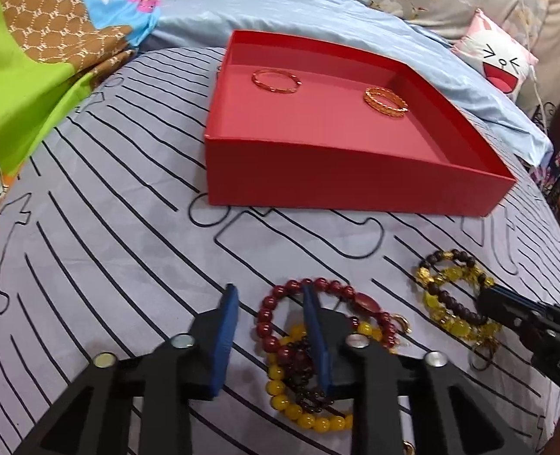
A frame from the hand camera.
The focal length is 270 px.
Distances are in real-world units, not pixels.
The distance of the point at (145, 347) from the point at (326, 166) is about 12 centimeters.
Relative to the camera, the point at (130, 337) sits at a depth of 10 centimeters.
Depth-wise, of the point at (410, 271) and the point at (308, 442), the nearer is the point at (308, 442).
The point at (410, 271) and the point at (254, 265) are 10 centimeters apart.
